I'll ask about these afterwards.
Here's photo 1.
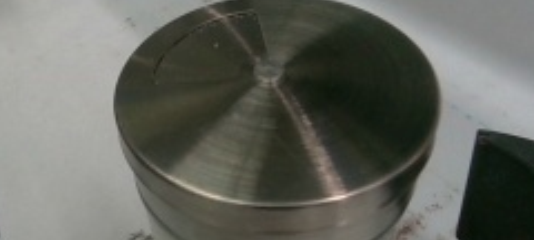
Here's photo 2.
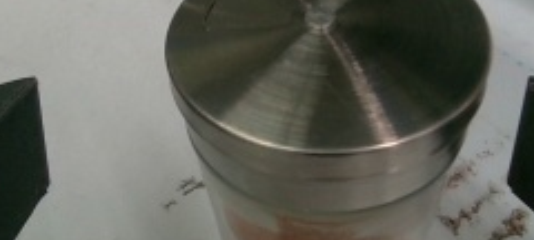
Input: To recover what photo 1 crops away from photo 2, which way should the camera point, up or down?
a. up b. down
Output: b
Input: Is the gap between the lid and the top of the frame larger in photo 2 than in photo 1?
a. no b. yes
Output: a
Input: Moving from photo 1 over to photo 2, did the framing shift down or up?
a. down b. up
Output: a
